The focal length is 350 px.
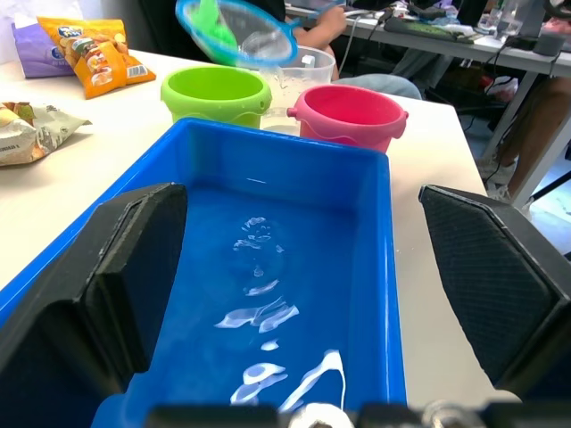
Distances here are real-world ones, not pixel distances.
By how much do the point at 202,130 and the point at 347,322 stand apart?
210 mm

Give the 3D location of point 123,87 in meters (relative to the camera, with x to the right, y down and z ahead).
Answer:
(-0.266, -0.209, 0.576)

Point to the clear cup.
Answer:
[303, 64]

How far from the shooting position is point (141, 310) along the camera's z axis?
0.214 feet

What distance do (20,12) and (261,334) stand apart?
73.3 cm

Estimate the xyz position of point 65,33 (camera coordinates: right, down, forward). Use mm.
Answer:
(-330, -273, 523)

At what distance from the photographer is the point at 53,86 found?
55.1 cm

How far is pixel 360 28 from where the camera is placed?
1.092 m

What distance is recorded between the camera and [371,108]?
1.313ft

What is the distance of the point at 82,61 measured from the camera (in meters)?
0.524

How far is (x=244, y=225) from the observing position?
12.27 inches

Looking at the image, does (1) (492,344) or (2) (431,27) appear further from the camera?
(2) (431,27)

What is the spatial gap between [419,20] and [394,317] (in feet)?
4.090

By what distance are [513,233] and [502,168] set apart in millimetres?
1757

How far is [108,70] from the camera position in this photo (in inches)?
20.95

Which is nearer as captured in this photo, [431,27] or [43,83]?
[43,83]

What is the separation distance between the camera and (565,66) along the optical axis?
978 mm

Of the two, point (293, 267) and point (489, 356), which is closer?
point (489, 356)
